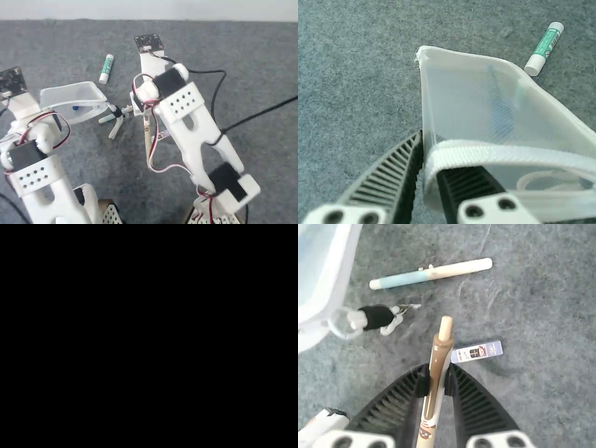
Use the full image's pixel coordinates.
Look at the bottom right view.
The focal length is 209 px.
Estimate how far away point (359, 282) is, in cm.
25.6
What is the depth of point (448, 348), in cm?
11.5
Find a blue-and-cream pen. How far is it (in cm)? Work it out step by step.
Position in the image: (430, 273)
Edge pixels: (368, 283), (492, 261)
Span in the image = sqrt((492 - 368)^2 + (283 - 261)^2) = 126 px
True span: about 14.4 cm
Depth = focal length * true span / span in the image = 209 * 14.4 / 126 = 23.9 cm
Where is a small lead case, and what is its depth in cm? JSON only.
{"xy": [477, 351], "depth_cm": 25.1}
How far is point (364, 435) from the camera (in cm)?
7.6
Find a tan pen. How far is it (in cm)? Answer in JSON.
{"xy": [440, 346], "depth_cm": 11.4}
